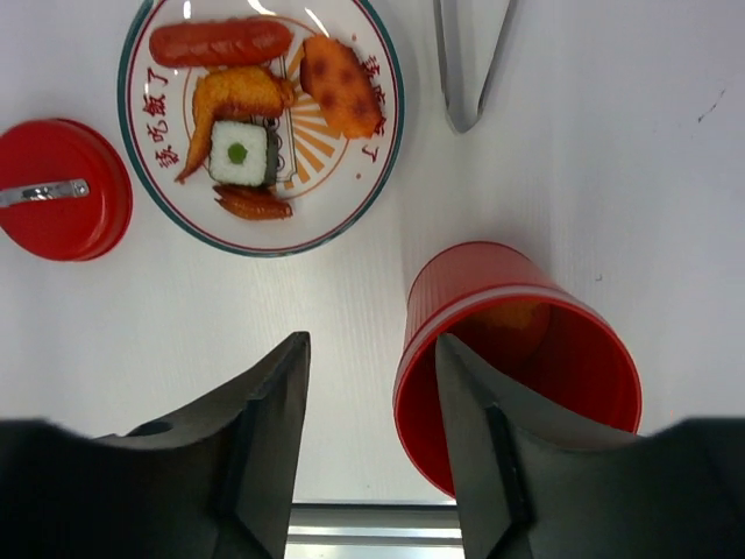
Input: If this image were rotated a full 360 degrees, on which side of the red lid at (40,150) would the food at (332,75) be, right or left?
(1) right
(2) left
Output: (1)
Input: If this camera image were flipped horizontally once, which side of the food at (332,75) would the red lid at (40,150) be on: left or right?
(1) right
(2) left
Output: (1)
